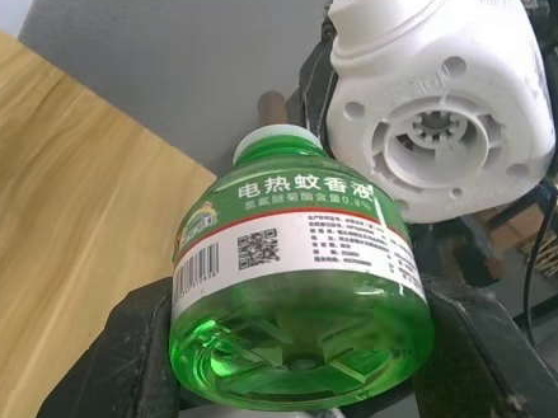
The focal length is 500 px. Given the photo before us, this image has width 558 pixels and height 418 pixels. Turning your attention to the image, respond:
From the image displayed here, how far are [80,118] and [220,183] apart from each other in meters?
0.478

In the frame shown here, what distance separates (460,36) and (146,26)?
0.706 meters

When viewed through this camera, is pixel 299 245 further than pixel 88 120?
No

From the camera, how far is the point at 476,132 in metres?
0.125

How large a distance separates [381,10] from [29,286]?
33.4cm

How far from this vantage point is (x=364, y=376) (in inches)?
3.30

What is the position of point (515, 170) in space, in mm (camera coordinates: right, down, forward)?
(57, -9, 126)

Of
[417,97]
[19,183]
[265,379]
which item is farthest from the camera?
[19,183]

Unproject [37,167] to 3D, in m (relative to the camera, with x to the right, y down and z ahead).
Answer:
(-0.214, -0.037, 0.434)

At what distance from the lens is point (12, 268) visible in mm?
355

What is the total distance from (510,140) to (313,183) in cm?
6.5

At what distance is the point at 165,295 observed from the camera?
0.263 ft

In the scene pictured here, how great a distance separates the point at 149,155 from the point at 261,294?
505mm

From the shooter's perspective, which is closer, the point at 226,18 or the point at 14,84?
the point at 14,84

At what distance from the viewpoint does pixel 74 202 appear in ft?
1.429

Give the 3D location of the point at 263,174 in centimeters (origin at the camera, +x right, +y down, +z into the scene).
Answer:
(-0.3, -0.5, 8.2)

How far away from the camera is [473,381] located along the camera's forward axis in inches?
2.61

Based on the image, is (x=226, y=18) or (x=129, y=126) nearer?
(x=129, y=126)

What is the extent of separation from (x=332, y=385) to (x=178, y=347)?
0.095 feet

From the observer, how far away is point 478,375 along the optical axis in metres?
0.065

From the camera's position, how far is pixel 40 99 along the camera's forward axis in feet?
1.613

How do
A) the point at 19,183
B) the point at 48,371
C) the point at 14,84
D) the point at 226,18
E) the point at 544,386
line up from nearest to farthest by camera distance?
the point at 544,386 < the point at 48,371 < the point at 19,183 < the point at 14,84 < the point at 226,18

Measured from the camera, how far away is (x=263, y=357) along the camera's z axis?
0.079 m
